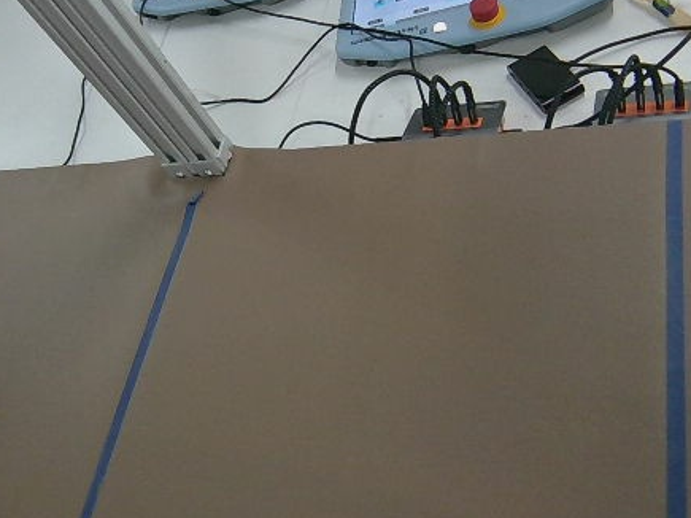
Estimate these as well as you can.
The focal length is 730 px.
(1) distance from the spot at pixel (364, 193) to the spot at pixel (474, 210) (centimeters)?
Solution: Somewhere around 9.5 cm.
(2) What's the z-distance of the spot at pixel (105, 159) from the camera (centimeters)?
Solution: The depth is 93.2 cm.
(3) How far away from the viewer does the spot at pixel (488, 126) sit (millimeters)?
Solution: Roughly 699 mm from the viewpoint.
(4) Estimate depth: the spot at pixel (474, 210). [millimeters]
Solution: Depth: 564 mm.
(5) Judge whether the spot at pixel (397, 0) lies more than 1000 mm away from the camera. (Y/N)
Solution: N
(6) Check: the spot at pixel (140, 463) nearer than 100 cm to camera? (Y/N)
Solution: Y
